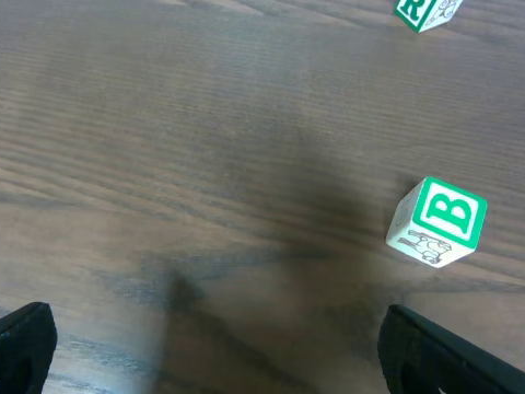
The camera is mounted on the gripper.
what sideways move puts the gripper in line with the cube at (441, 212)?
A: 10.8 centimeters left
B: 10.8 centimeters right
Answer: B
How far away along the pointing direction is the cube at (441, 212) from the gripper fingertips?
A: 25.7 centimeters
B: 7.6 centimeters
C: 11.4 centimeters
D: 17.1 centimeters
Answer: B
